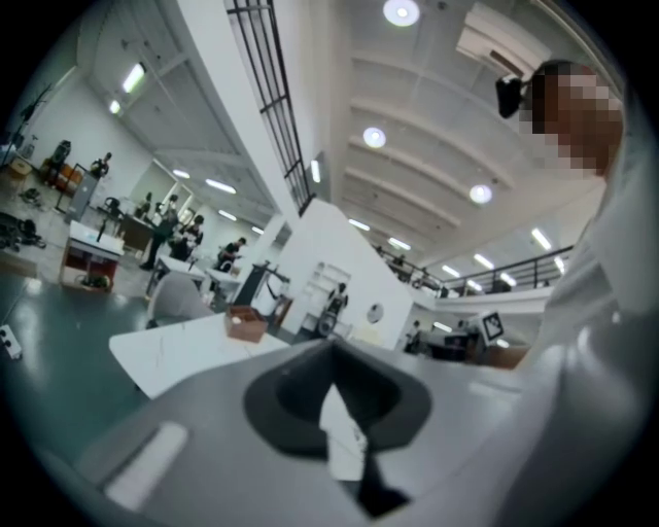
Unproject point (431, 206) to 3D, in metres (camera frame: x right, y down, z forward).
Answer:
(4.119, -2.374, 5.387)

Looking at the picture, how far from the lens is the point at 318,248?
416.6 cm

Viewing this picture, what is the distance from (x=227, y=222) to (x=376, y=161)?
264.09 inches

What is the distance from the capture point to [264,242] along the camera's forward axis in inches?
131.48

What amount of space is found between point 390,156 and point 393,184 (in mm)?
1352

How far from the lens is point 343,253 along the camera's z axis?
413.8 cm

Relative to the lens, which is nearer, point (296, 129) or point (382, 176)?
point (296, 129)

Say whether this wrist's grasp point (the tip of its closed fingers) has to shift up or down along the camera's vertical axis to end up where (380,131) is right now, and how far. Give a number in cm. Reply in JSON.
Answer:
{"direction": "up", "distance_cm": 331.4}

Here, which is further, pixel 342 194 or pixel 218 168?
pixel 342 194

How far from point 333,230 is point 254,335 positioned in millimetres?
3910

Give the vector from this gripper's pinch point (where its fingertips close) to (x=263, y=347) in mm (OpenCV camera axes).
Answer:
(-327, 341, 545)

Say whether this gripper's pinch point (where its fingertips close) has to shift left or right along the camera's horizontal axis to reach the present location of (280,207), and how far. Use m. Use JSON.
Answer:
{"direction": "left", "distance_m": 1.110}

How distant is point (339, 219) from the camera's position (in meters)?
4.38

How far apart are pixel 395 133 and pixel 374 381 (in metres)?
5.91

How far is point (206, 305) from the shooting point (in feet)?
7.18

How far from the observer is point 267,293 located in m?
2.72

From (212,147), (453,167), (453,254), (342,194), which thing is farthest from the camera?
(342,194)

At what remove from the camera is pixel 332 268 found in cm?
403.5

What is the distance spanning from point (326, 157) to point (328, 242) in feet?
8.94

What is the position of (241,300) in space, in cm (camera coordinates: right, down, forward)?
(-165.4, 65.9, 263.3)

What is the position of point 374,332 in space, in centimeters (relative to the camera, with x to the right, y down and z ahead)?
(110.5, 170.4, 360.7)

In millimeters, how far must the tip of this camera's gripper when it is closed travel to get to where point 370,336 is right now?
3899

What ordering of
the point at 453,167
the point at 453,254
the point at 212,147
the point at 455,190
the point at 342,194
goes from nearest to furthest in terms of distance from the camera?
the point at 212,147, the point at 453,167, the point at 455,190, the point at 453,254, the point at 342,194

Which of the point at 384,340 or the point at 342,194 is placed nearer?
the point at 384,340

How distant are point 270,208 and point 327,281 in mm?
2567

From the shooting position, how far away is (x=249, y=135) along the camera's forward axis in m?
1.60

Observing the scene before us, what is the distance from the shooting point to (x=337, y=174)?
540.6 centimetres
